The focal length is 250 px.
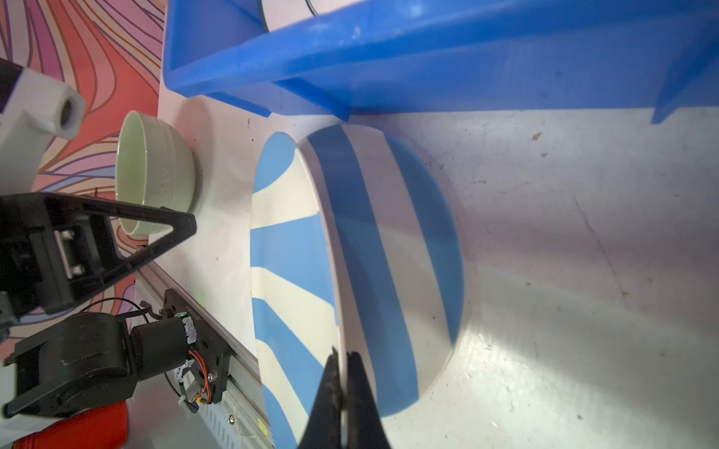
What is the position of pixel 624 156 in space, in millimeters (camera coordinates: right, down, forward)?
(117, -26, 106)

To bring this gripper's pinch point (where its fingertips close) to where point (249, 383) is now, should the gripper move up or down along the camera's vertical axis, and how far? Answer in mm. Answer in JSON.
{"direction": "down", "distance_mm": 115}

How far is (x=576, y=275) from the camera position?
0.12 meters

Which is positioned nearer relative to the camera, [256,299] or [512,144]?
[512,144]

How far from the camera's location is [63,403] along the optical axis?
242 millimetres

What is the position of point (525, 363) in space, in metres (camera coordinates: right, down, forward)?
(0.091, 0.066, 0.126)

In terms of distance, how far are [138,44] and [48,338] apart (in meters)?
0.51

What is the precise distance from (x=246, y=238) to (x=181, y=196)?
0.12 metres

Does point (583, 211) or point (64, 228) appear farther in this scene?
point (64, 228)

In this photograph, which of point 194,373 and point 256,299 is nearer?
point 256,299

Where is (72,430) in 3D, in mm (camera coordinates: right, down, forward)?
(-549, 393, 505)

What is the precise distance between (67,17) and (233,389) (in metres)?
0.62

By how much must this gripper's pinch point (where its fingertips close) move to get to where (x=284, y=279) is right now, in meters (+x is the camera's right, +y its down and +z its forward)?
(-0.039, -0.016, 0.070)

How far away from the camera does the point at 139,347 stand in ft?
0.98

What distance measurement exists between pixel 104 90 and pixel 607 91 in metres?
0.69

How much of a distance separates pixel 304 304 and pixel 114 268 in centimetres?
13.5

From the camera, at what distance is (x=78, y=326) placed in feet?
0.87

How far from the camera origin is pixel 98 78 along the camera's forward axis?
46.2cm

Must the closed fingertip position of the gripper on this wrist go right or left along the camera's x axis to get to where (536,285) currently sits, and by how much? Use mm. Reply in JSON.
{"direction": "right", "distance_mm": 95}

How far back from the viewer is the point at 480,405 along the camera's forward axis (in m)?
0.14

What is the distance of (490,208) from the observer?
0.14 meters

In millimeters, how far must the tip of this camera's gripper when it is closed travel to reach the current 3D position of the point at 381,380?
33

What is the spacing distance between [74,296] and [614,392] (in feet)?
0.93

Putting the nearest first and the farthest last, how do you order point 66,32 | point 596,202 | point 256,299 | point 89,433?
point 596,202
point 256,299
point 66,32
point 89,433

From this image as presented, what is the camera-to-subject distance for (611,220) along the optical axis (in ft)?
0.35

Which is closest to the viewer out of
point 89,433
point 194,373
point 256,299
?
point 256,299

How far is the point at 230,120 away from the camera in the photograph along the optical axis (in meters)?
0.31
